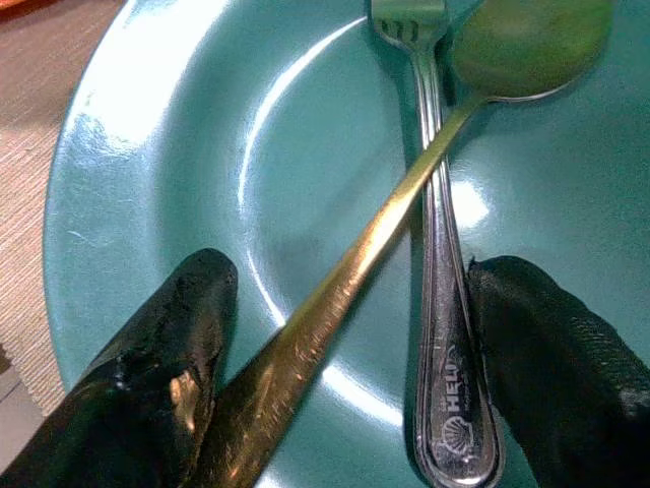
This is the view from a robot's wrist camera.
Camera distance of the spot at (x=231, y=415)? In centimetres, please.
9 centimetres
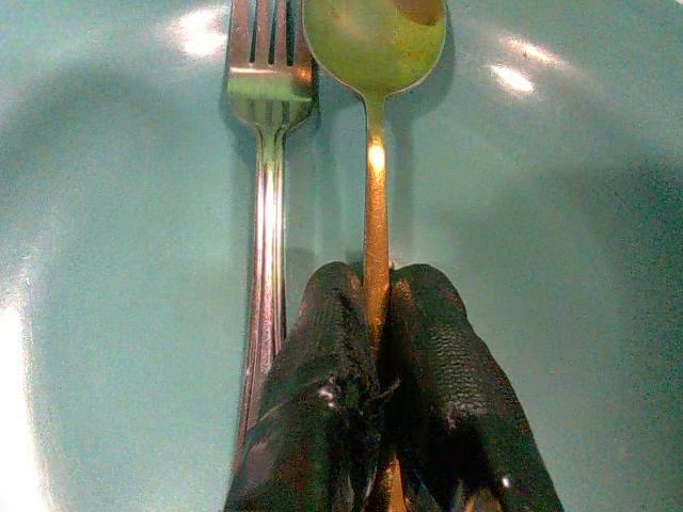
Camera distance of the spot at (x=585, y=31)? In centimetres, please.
12 centimetres
